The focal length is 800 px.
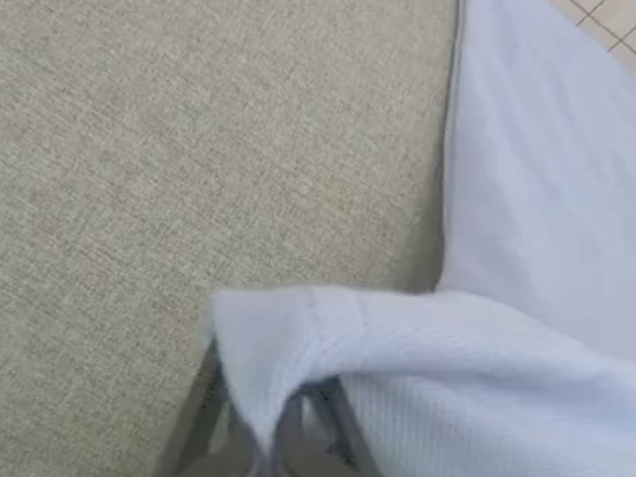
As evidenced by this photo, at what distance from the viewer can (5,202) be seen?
200mm

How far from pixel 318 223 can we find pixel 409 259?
0.035 metres

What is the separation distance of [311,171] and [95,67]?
76 mm

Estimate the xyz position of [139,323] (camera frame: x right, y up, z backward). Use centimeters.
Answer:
(-4.7, -2.2, -20.2)

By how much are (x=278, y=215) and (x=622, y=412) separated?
12.8cm

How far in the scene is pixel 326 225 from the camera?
0.830 feet

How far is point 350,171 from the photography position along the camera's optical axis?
273 millimetres

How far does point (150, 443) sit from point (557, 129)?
0.795 ft

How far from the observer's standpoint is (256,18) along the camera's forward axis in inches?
11.48

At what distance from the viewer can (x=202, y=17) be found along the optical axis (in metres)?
0.276

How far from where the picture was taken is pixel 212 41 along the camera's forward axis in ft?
0.893

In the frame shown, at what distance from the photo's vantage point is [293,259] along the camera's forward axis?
23.9cm

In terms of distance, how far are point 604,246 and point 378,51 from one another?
118 millimetres

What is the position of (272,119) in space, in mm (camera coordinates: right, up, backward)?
(-15, 40, -266)

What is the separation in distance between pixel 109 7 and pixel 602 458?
202 millimetres

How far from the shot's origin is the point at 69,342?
0.620 feet

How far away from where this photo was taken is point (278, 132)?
264mm

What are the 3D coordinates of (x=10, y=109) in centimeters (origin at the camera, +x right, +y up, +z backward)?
(-8.6, 3.6, -21.6)
